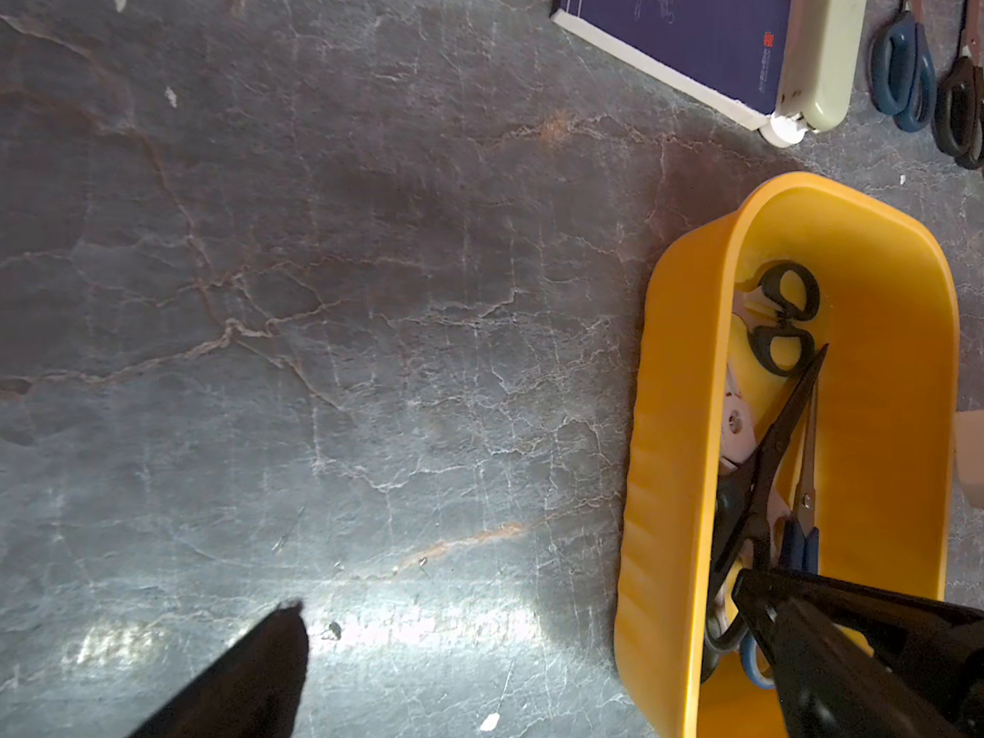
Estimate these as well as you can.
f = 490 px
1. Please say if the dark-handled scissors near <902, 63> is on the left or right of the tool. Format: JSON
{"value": "right"}
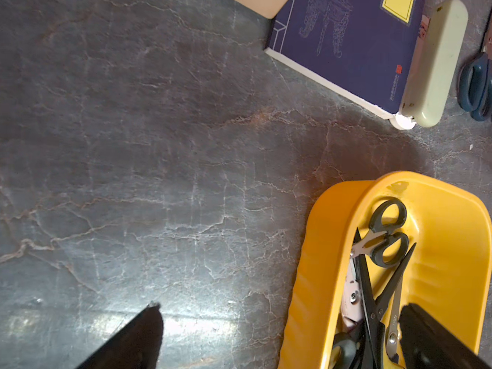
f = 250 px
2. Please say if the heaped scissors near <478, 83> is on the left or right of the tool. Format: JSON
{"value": "right"}
